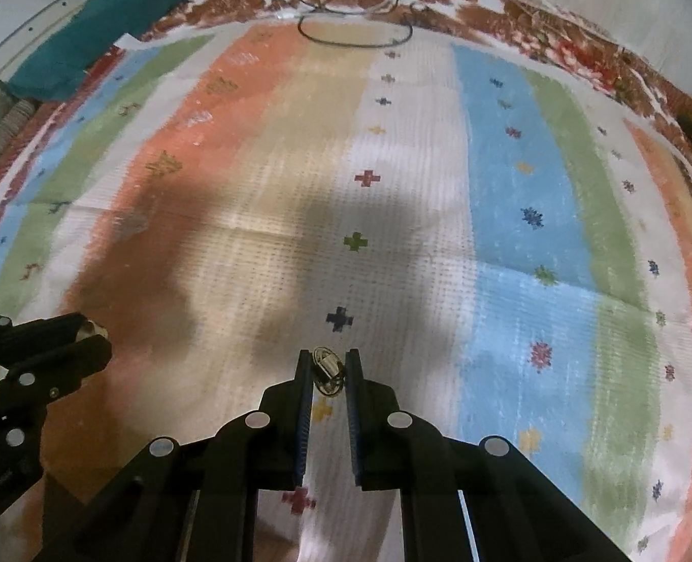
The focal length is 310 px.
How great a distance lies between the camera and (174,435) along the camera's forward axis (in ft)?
0.509

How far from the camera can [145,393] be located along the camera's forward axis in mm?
164

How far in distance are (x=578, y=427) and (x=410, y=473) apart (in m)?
0.187

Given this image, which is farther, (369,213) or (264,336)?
(369,213)

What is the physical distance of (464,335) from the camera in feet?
0.603

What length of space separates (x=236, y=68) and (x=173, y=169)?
0.184m

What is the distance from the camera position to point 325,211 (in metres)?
0.222

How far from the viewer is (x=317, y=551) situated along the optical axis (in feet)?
0.423

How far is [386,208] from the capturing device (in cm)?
22.2

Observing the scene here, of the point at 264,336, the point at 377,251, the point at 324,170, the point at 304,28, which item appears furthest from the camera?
the point at 304,28

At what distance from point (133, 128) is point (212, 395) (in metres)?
0.321

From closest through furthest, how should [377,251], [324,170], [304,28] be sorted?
1. [377,251]
2. [324,170]
3. [304,28]

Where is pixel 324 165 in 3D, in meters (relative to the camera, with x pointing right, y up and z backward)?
(-0.017, 0.094, -0.240)

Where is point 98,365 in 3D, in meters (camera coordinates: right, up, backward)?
(-0.108, -0.036, -0.101)

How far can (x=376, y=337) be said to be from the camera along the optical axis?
0.605 feet

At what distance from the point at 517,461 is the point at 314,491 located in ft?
0.429

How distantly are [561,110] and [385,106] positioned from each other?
0.269 m

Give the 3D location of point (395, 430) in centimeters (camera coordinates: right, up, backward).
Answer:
(1.3, -3.9, -7.3)

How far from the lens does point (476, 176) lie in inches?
9.38

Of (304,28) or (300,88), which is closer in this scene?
(300,88)

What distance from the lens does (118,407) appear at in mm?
157

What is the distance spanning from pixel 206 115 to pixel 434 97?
0.243 metres

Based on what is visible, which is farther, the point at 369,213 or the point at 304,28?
the point at 304,28
